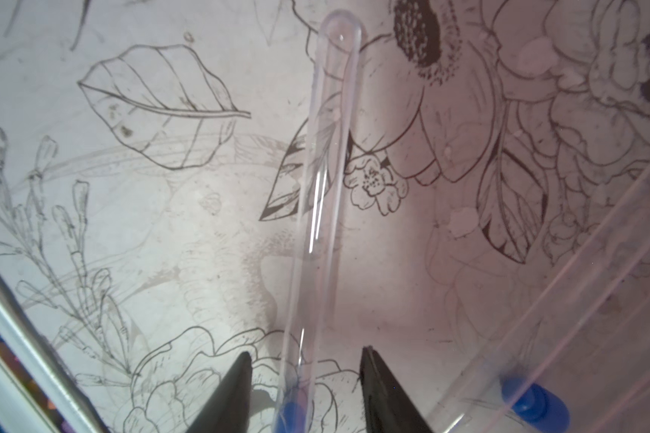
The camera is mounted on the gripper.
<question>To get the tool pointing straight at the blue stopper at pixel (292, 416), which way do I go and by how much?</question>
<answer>0.7 cm to the left; 3.1 cm down</answer>
